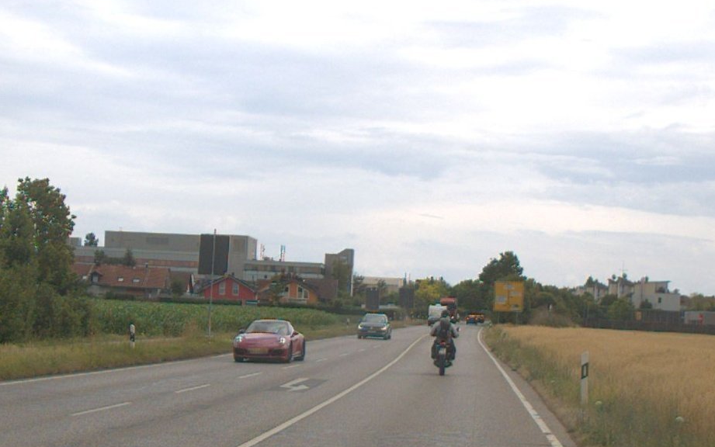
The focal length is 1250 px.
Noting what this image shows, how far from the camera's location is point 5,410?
683 inches

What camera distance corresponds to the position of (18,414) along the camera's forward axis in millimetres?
16902

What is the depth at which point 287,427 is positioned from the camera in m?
16.7

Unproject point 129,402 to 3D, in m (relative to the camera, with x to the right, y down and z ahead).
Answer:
(-3.70, 2.77, 20.04)

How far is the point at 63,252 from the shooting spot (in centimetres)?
5321

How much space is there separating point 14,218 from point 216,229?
8.18m

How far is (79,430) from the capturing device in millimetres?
14898

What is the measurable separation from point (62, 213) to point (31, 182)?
73.0 inches

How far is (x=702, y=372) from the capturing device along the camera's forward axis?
22.3 metres

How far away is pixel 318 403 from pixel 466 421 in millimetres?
3373

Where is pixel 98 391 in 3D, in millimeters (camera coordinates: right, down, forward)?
(-4655, 2879, 22170)

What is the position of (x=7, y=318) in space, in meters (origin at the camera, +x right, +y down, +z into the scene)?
(-12.65, 3.25, 44.33)

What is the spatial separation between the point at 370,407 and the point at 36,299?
31.0m

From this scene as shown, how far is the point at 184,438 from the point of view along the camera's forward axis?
47.5ft

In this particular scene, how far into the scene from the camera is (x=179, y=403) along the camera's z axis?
65.7ft

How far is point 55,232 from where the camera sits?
2147 inches

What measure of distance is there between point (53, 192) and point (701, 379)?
39230mm
